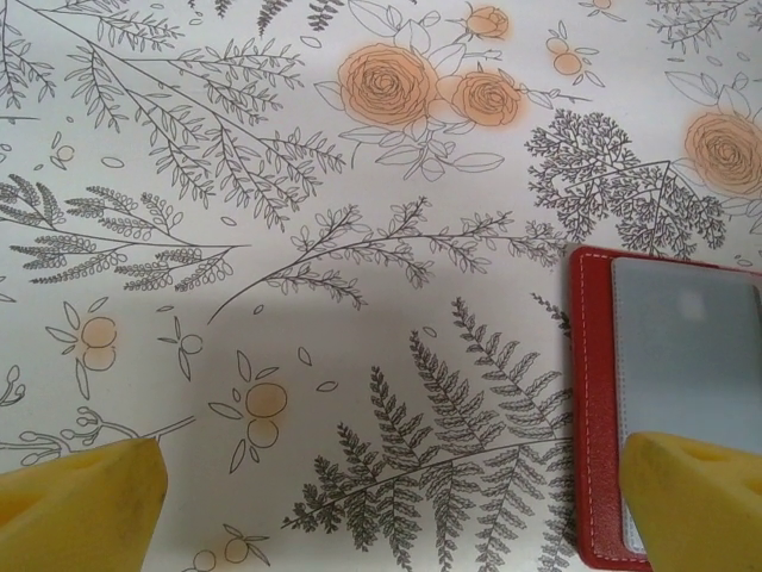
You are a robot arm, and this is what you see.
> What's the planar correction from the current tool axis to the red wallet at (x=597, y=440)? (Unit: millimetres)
66 millimetres to the right; 37 millimetres down
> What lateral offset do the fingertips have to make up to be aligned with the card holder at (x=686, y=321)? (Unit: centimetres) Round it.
11 centimetres to the right
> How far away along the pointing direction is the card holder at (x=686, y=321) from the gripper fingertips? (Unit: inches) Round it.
about 3 inches
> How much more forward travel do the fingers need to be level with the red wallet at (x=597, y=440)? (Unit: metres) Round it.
about 0.04 metres
